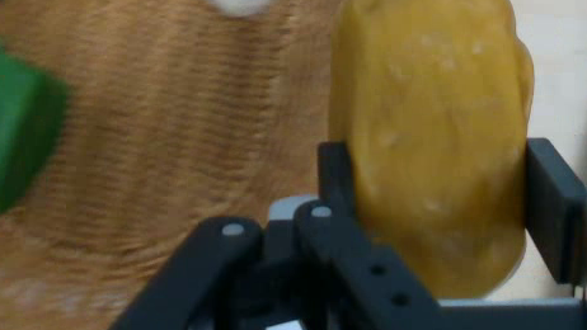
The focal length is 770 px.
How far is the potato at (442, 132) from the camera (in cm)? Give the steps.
Actual span ~ 5.0 cm
Edges: (329, 127), (526, 137)
Span in the image = sqrt((526 - 329)**2 + (137 - 127)**2) = 197 px
Depth = focal length * actual span / span in the image = 770 * 5.0 / 197 = 19.5 cm
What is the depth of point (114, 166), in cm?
40.1
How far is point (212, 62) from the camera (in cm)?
41.1
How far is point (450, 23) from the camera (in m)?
0.182
